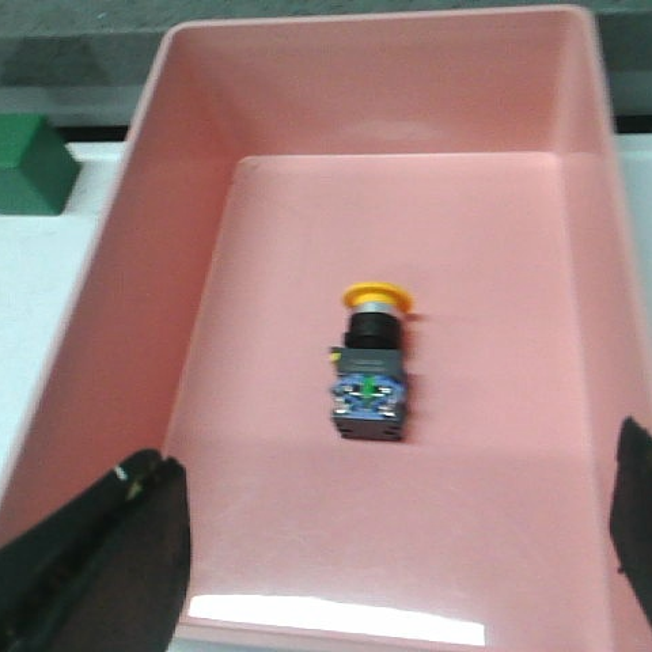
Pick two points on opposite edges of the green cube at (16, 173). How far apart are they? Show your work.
Actual span: about 6.5 cm
Edges: (16, 114), (16, 213)
Apparent span = 213 - 114 = 99 px
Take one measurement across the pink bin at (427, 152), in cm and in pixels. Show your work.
Actual span: about 23.3 cm
Edges: (68, 326), (643, 330)
Apparent span = sqrt((643 - 68)^2 + (330 - 326)^2) = 575 px
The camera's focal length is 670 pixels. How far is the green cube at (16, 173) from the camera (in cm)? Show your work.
Depth = focal length * actual span / apparent span = 670 * 6.5 / 99 = 44.0 cm
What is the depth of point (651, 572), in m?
0.10
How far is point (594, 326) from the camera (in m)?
0.33
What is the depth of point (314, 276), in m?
0.41
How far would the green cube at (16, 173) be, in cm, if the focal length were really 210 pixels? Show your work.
Depth = focal length * actual span / apparent span = 210 * 6.5 / 99 = 13.8 cm
